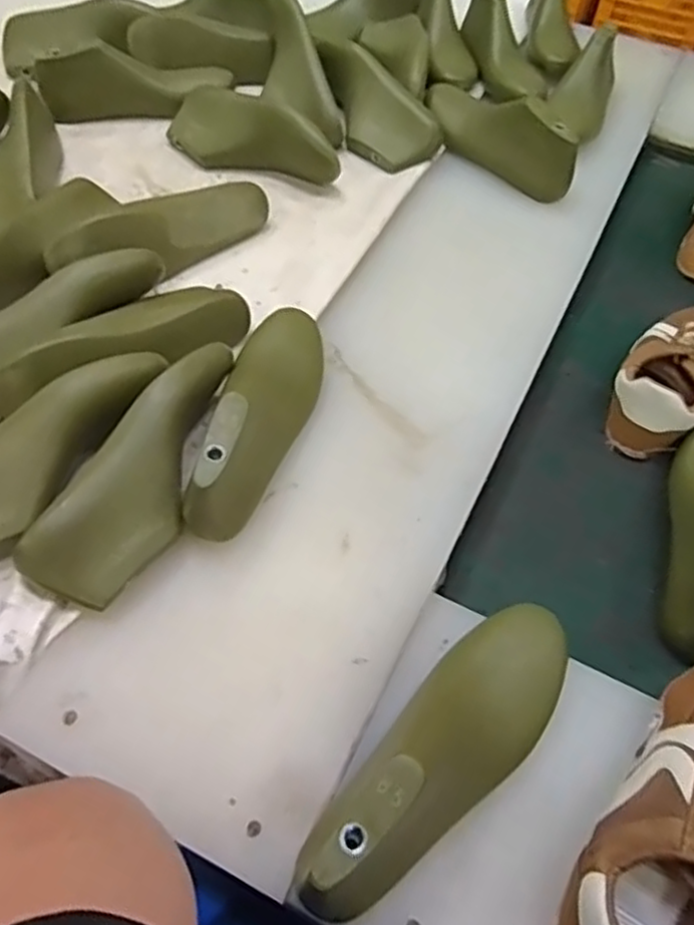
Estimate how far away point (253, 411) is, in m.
0.581
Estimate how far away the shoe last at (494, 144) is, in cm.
89.9
